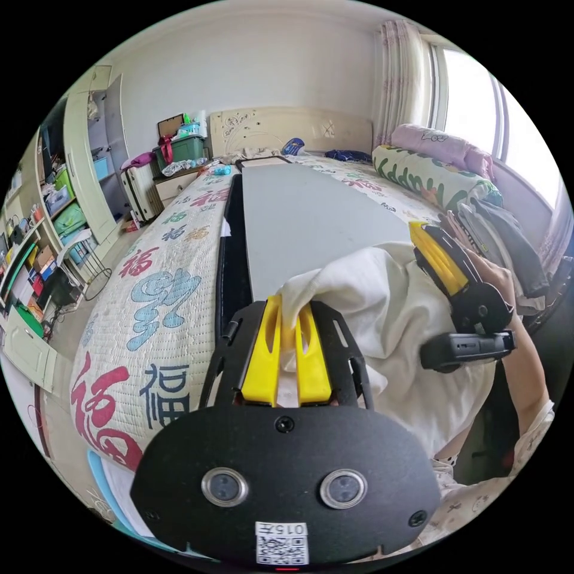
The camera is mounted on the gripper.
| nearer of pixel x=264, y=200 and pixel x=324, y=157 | pixel x=264, y=200 |
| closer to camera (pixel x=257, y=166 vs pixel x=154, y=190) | pixel x=257, y=166 |
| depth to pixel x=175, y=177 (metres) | 1.83 |
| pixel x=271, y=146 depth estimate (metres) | 2.37 |
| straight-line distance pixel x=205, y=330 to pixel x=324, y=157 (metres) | 3.26 |
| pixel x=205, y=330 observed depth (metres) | 0.34 |
